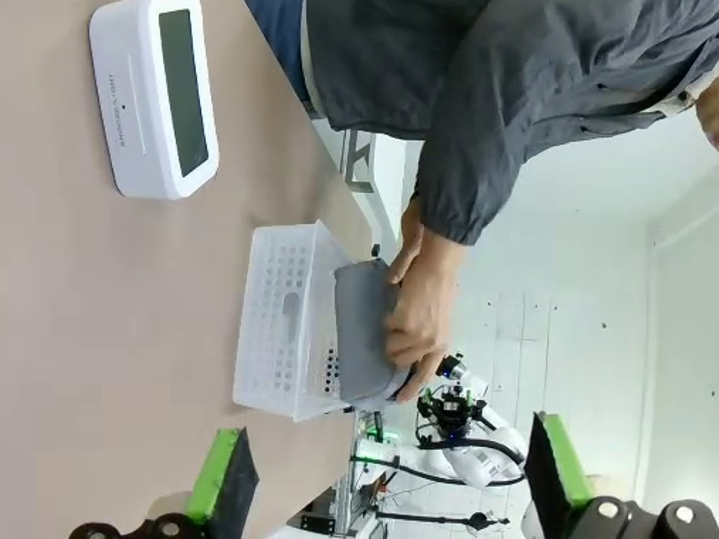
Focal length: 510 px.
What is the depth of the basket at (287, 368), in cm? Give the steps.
Real span ≈ 19.7 cm
Opposite edges: (288, 416), (294, 226)
Span in the image = √((294 − 288)² + (416 − 226)²) = 190 px
Depth = focal length × real span / span in the image = 510 × 19.7 / 190 = 52.9 cm
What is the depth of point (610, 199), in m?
3.091
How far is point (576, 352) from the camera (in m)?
3.105
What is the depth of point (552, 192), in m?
3.184
